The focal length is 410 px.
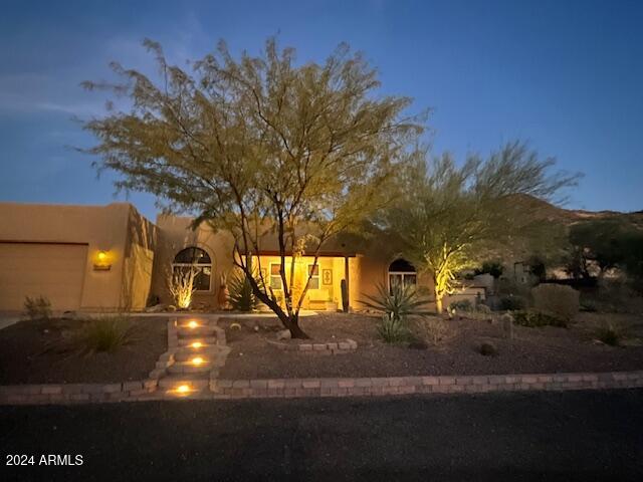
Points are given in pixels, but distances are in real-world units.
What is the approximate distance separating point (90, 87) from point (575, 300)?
13.6 metres

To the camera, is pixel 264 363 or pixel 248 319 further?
pixel 248 319

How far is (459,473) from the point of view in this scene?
12.7 ft

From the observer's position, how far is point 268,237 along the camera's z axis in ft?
57.9

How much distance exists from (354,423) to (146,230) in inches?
509

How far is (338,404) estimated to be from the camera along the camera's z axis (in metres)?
5.93

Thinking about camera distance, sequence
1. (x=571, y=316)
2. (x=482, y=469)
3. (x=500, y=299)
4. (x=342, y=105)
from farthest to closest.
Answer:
1. (x=500, y=299)
2. (x=571, y=316)
3. (x=342, y=105)
4. (x=482, y=469)

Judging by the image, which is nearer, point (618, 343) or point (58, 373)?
point (58, 373)

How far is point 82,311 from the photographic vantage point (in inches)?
476

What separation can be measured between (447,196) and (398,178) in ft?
13.1

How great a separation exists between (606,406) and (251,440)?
5.16 m

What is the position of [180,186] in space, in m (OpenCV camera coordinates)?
(-2.88, -1.12, 8.45)

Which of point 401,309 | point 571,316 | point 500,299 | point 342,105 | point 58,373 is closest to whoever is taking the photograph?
point 58,373

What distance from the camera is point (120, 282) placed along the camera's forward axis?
13.5 m

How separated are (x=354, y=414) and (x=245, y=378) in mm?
1954

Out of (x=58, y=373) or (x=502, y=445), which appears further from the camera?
(x=58, y=373)

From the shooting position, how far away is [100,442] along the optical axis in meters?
4.50

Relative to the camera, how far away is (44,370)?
665 cm

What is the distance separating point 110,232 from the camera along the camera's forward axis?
14.0 metres

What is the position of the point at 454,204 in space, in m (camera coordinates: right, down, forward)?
(4.28, -1.18, 13.29)

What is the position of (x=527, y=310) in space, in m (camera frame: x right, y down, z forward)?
(6.75, 2.28, 13.52)

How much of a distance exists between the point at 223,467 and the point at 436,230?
435 inches

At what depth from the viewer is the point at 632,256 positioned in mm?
22469
